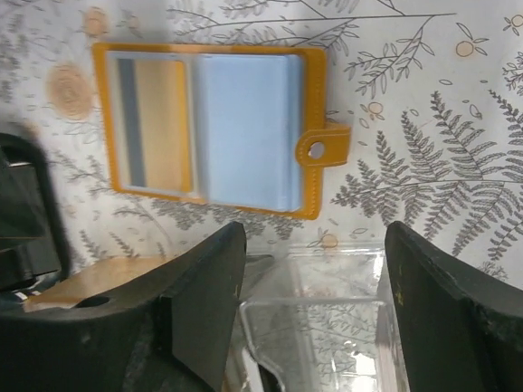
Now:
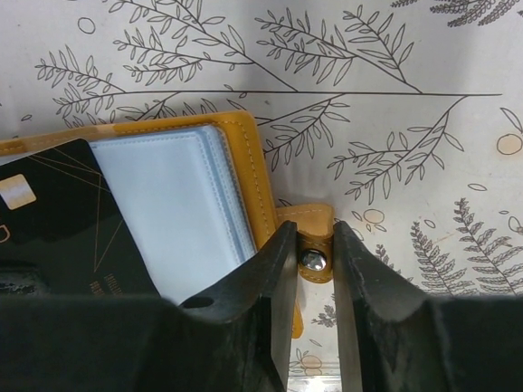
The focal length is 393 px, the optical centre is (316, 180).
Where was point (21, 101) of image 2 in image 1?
[154, 34]
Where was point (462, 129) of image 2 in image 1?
[432, 39]
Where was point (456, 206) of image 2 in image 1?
[432, 98]
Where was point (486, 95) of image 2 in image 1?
[446, 14]
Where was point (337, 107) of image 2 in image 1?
[351, 27]
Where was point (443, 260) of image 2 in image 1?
[426, 142]
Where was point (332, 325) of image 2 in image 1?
[346, 204]
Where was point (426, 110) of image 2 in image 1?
[408, 27]
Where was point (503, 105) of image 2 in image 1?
[458, 21]
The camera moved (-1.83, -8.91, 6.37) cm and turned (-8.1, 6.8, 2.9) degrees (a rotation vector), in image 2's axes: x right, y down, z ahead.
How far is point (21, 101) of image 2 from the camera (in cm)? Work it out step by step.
Match in image 1: (154, 34)
Lens distortion: small
Corrected for the turn = (154, 34) rotated by (8.1, -6.8, -2.9) degrees = (73, -34)
Shift in y = -34 − 101 = -135 px
Pixels from centre = -34 − 180 = -214 px
Depth = (focal length × move down − pixels from centre × move ahead) ÷ shift = (393 × (-8.91) − (-214) × 6.37) ÷ (-135) = (-3501.63 − (-1363.18)) ÷ (-135) = -2138.45 ÷ (-135) = 15.8 cm
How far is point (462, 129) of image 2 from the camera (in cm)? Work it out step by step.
Match in image 1: (432, 39)
Lens distortion: small
Corrected for the turn = (432, 39) rotated by (8.1, -6.8, -2.9) degrees = (380, -27)
Shift in y = -27 − 129 = -156 px
Pixels from centre = -27 − 180 = -207 px
Depth = (focal length × move down − pixels from centre × move ahead) ÷ shift = (393 × (-8.91) − (-207) × 6.37) ÷ (-156) = (-3501.63 − (-1318.59)) ÷ (-156) = -2183.04 ÷ (-156) = 14.0 cm
